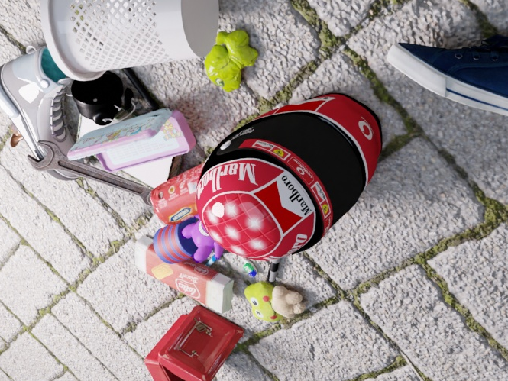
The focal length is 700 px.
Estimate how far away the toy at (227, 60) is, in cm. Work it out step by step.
Edge pixels: (246, 31), (213, 83)
True span ≈ 9.3 cm
Span in pixels = sqrt((246 - 213)^2 + (83 - 31)^2) = 62 px
Distance from the camera = focal length * true span / span in pixels = 700 * 9.3 / 62 = 105.0 cm
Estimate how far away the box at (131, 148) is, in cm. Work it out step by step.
Edge pixels: (67, 156), (187, 121)
True span ≈ 22.6 cm
Span in pixels = sqrt((187 - 67)^2 + (156 - 121)^2) = 125 px
Distance from the camera = focal length * true span / span in pixels = 700 * 22.6 / 125 = 126.6 cm
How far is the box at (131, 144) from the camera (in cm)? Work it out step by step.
Edge pixels: (67, 156), (189, 127)
True span ≈ 21.0 cm
Span in pixels = sqrt((189 - 67)^2 + (156 - 127)^2) = 125 px
Distance from the camera = focal length * true span / span in pixels = 700 * 21.0 / 125 = 117.6 cm
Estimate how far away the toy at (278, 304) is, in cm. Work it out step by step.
Edge pixels: (246, 298), (303, 298)
True span ≈ 10.7 cm
Span in pixels = 303 - 246 = 57 px
Distance from the camera = focal length * true span / span in pixels = 700 * 10.7 / 57 = 131.4 cm
